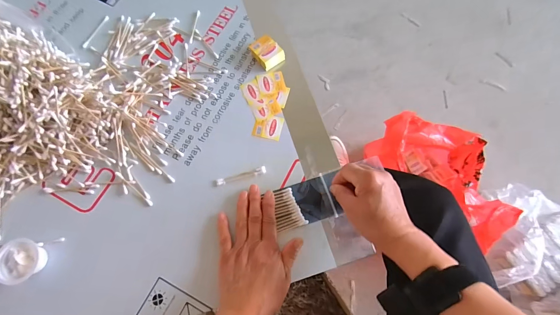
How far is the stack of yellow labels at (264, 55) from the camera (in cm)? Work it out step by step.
Opposite edges: (257, 38), (278, 65)
True span ≈ 5.6 cm
Span in pixels = √((278 − 257)² + (65 − 38)²) = 34 px
Focal length ≈ 290 px
Distance = focal length × true span ÷ span in pixels = 290 × 5.6 ÷ 34 = 47.8 cm
